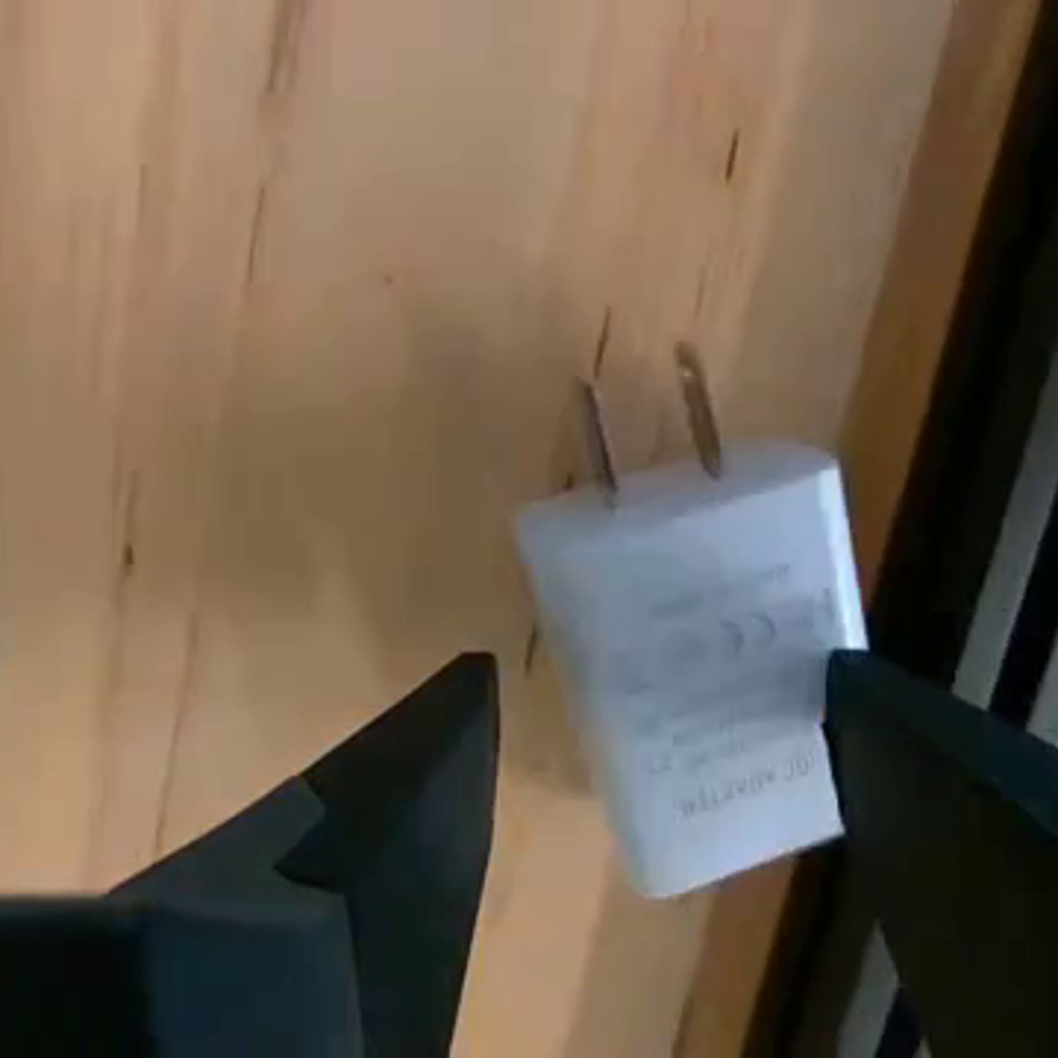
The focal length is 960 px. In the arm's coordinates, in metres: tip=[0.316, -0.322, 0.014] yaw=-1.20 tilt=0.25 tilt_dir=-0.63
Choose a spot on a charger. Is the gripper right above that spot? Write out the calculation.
Charger: pixel (700, 677)
Spot straight below the gripper: (671, 694)
Gap right in the picture ~ 0.002 m
Gap up in the picture ~ 0.003 m
Picture right, in the arm's axes = (cos(yaw), sin(yaw)) = (cos(-1.20), sin(-1.20)) = (0.362, -0.932)
Picture up, in the arm's axes = (-sin(yaw), cos(yaw)) = (0.932, 0.362)
Move = gap right * picture right + gap up * picture up = 0.002 * (0.362, -0.932) + 0.003 * (0.932, 0.362) = (0.004, -0.001) m
Target = tip + move = (0.316, -0.322) + (0.004, -0.001) = (0.320, -0.323) m
Distance to move = sqrt(0.004**2 + (-0.001)**2) = 0.004 m
Lined up (within 0.02 m)? 0.004 < 0.02, so yes
